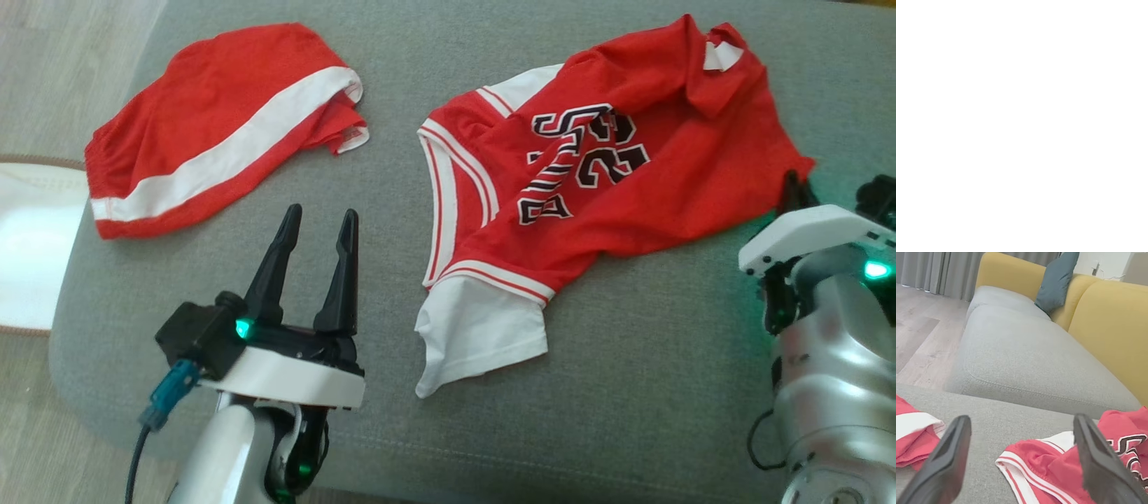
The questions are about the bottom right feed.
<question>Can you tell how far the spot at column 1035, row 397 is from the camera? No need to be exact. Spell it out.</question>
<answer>sixty-four centimetres</answer>
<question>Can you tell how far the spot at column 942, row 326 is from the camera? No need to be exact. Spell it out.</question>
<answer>two hundred eighteen centimetres</answer>
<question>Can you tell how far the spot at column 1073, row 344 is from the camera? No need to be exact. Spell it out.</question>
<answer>one hundred eighteen centimetres</answer>
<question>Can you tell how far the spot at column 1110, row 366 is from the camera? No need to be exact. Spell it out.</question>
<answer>one hundred eight centimetres</answer>
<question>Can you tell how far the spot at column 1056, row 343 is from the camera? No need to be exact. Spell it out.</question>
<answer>one hundred four centimetres</answer>
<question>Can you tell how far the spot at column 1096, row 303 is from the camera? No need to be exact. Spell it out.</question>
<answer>one hundred thirty-nine centimetres</answer>
